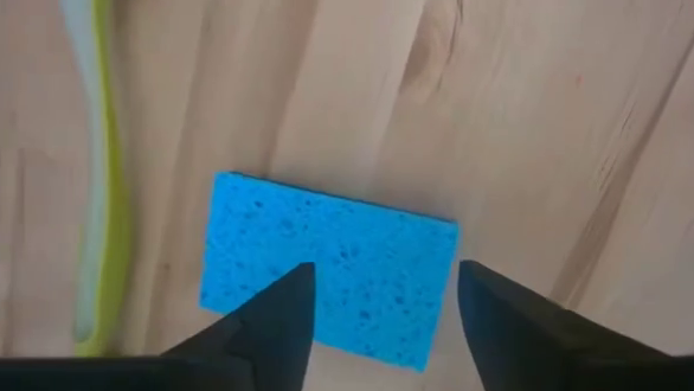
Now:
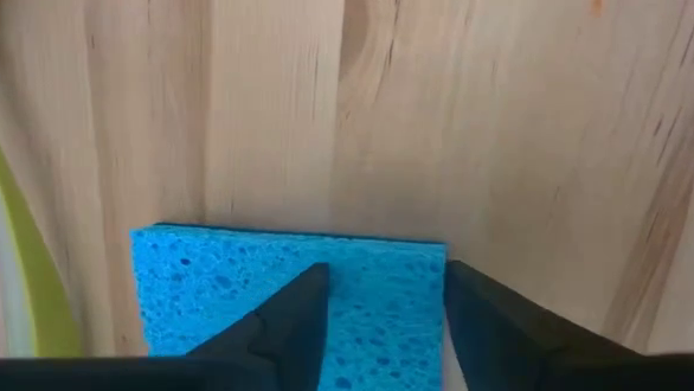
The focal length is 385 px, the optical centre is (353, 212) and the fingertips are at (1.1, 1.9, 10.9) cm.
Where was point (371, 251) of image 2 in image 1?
[406, 218]
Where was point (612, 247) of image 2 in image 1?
[564, 239]
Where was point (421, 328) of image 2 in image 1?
[432, 279]
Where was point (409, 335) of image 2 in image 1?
[422, 283]
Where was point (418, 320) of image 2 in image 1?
[432, 273]
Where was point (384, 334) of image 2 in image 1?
[405, 279]
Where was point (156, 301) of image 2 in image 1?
[224, 232]
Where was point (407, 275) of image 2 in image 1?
[430, 239]
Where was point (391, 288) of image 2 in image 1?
[416, 247]
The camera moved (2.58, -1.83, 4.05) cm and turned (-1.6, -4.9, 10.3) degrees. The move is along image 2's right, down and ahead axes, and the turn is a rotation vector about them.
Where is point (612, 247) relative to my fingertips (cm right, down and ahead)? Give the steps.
In image 1: (564, 239)
Lens distortion: small
Corrected for the turn = (564, 239) rotated by (1.6, 4.9, -10.3) degrees = (609, 186)
Parallax in y = 186 − 247 = -61 px
Pixels from centre = 186 − 212 = -26 px
Depth = (focal length × move down − pixels from centre × move ahead) ÷ parallax = (385 × (-1.83) − (-26) × 4.05) ÷ (-61) = (-704.55 − (-105.3)) ÷ (-61) = -599.25 ÷ (-61) = 9.8 cm
Right of the camera = (x − centre x) × depth ÷ focal length = (612 − 353) × 9.8 ÷ 385 = 6.6 cm
Down from the camera = (y − centre y) × depth ÷ focal length = (247 − 212) × 9.8 ÷ 385 = 0.9 cm
From the fingertips = (right, down, depth) − fingertips = (6.6, 0.9, 9.8) − (1.1, 1.9, 10.9) = (5.5, -1.0, -1.1) cm
Between the fingers? no
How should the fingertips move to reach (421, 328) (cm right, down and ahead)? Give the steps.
In image 1: (432, 279)
Lens distortion: small
Corrected for the turn = (432, 279) rotated by (1.6, 4.9, -10.3) degrees = (477, 251)
Parallax in y = 251 − 328 = -77 px
Pixels from centre = 251 − 212 = 39 px
Depth = (focal length × move down − pixels from centre × move ahead) ÷ parallax = (385 × (-1.83) − 39 × 4.05) ÷ (-77) = (-704.55 − 157.95) ÷ (-77) = -862.5 ÷ (-77) = 11.2 cm
Right of the camera = (x − centre x) × depth ÷ focal length = (421 − 353) × 11.2 ÷ 385 = 2.0 cm
Down from the camera = (y − centre y) × depth ÷ focal length = (328 − 212) × 11.2 ÷ 385 = 3.4 cm
From the fingertips = (right, down, depth) − fingertips = (2.0, 3.4, 11.2) − (1.1, 1.9, 10.9) = (0.9, 1.5, 0.3) cm
Between the fingers? maybe
